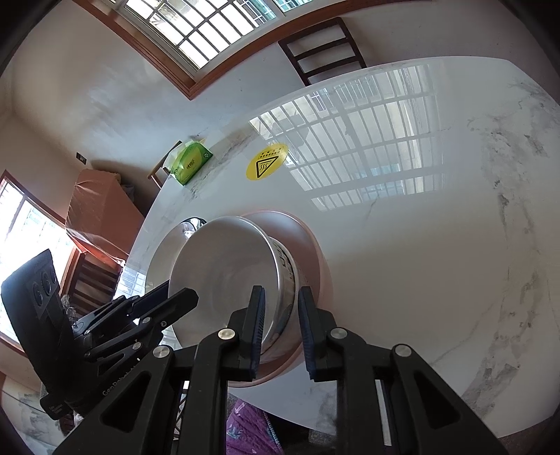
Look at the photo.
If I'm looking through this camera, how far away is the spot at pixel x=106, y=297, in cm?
Roughly 208.4 cm
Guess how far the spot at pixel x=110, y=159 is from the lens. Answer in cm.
Roughly 170.0 cm
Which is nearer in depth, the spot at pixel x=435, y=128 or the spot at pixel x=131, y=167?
The spot at pixel x=435, y=128
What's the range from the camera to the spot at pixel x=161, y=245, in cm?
Roughly 39.5 cm
